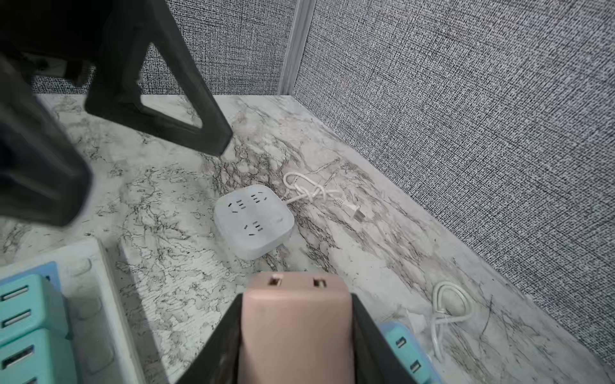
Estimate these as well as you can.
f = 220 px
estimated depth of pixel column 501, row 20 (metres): 0.38
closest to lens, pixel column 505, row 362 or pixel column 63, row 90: pixel column 505, row 362
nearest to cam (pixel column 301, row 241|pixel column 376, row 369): pixel column 376, row 369
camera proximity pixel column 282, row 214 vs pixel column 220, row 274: pixel column 220, row 274
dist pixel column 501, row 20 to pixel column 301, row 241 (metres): 0.51
